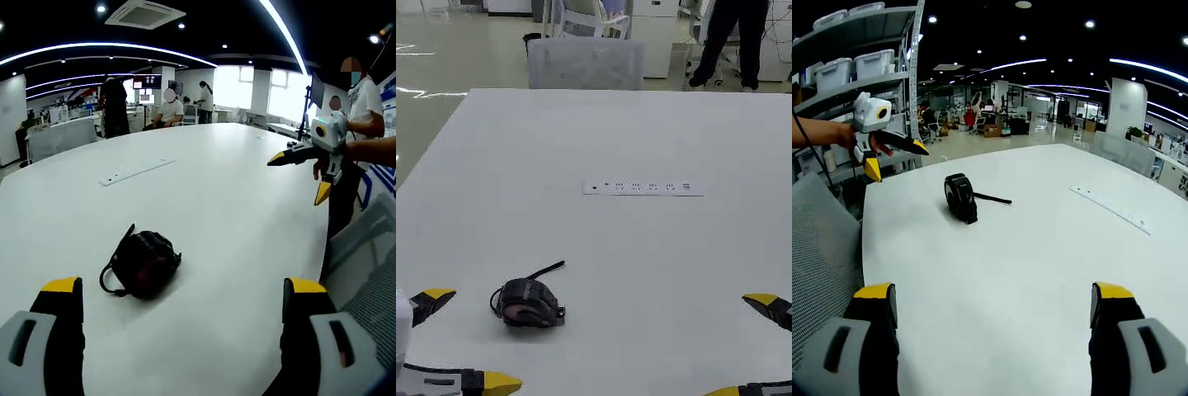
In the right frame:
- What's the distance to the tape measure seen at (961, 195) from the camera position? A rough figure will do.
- 35 cm
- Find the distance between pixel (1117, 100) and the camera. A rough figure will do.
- 380 cm
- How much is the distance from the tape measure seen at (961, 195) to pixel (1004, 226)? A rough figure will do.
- 11 cm
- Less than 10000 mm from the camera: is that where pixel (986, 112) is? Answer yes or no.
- yes
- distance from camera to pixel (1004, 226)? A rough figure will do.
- 36 cm
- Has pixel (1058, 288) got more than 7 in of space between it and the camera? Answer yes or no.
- yes
